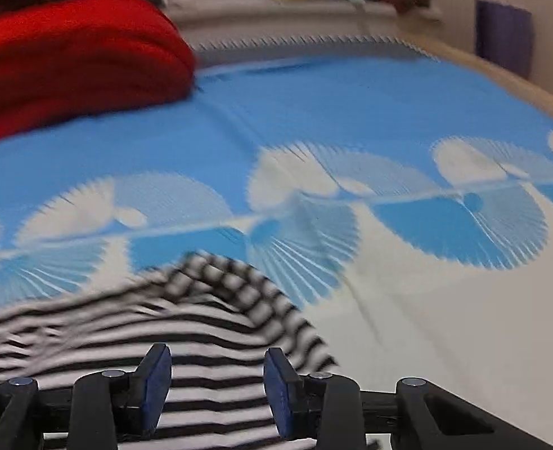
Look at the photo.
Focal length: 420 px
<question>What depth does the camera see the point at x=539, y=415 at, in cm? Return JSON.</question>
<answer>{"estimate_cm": 27.1}</answer>
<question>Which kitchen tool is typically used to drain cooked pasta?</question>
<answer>A colander</answer>
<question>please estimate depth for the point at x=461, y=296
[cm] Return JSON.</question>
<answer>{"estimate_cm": 38.6}</answer>
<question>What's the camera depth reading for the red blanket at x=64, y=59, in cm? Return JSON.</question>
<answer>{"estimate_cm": 69.2}</answer>
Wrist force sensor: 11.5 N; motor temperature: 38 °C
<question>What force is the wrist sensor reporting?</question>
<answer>11.5 N</answer>
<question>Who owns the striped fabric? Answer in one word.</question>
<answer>Unknown</answer>
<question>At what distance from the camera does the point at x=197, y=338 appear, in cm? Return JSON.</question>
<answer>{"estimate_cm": 27.2}</answer>
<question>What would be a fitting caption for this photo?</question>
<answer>A robot gripper reaches toward striped fabric lying on a patterned cloth.</answer>
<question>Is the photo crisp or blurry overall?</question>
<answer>It is rather soft and blurry, especially toward the background.</answer>
